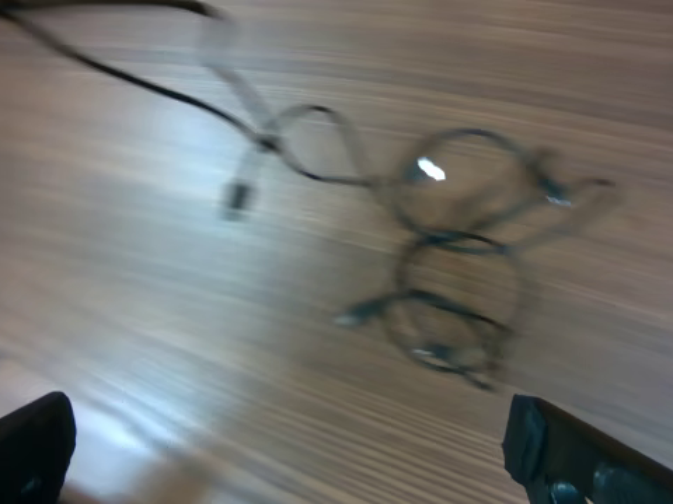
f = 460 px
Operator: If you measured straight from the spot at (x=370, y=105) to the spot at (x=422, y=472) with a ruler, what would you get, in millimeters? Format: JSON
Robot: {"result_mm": 334}
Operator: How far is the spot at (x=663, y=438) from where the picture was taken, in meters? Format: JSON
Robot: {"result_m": 0.374}
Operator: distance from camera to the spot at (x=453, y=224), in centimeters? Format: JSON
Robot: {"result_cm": 41.1}
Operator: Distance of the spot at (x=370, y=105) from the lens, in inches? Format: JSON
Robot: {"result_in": 16.9}
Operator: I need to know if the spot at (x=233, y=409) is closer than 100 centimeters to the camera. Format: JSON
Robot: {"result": true}
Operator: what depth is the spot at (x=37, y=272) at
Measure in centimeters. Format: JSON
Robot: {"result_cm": 48.7}
